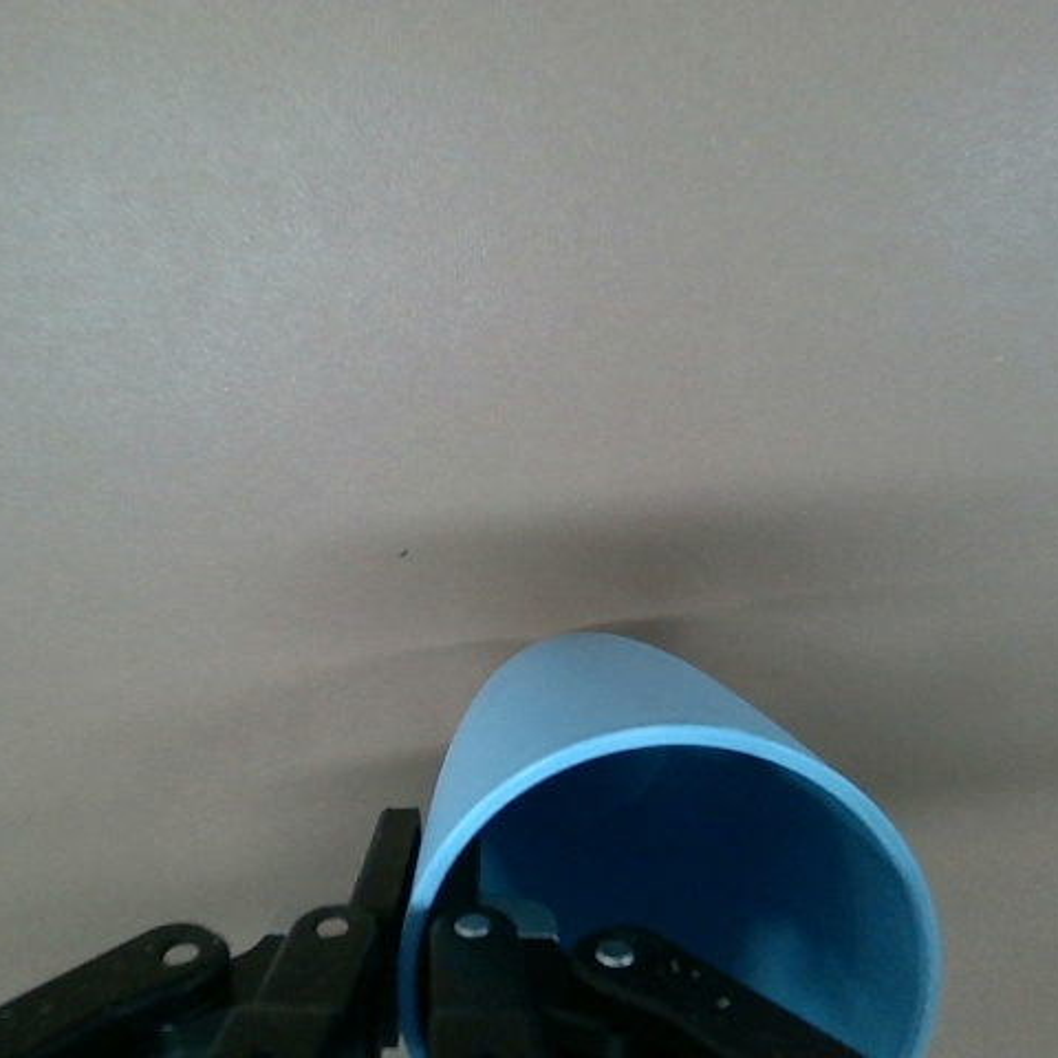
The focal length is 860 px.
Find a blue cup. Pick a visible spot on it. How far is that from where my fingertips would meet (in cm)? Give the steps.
Where the fingertips would meet: at (424, 861), depth ≈ 16.4 cm
Blue cup: at (627, 792), depth ≈ 23.1 cm
Forward = object depth - fingertip depth = 23.1 - 16.4 = 6.7 cm
Right of the fingertips ≈ 5.1 cm
Down from the fingertips ≈ 0.6 cm
Distance = √(forward² + right² + down²) = √(6.7² + 5.1² + 0.6²) = 8.4 cm
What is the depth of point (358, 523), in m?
0.228
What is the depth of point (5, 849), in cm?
24.2
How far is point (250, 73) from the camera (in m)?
0.207
